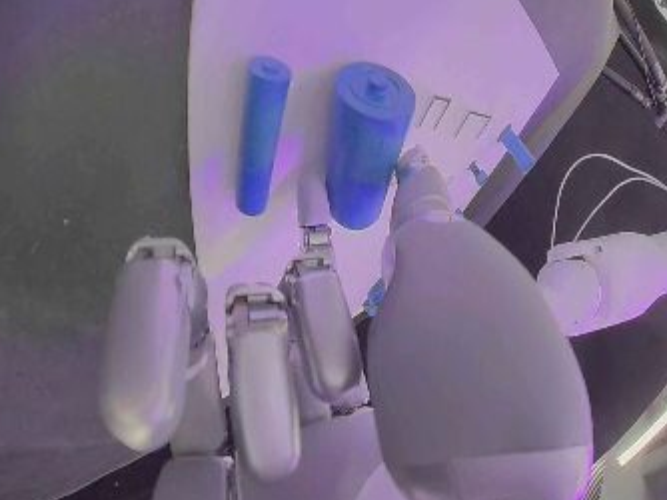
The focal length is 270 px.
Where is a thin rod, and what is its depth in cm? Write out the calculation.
Position in the image: (262, 133)
Endpoints: (252, 215), (271, 60)
Span in pixels = sqrt((271 - 252)**2 + (215 - 60)**2) = 156 px
True span ~ 4.9 cm
Distance from the camera = focal length * true span / span in pixels = 270 * 4.9 / 156 = 8.5 cm
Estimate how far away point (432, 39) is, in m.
0.11
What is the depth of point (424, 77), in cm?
13.0
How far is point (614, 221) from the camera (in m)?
0.56
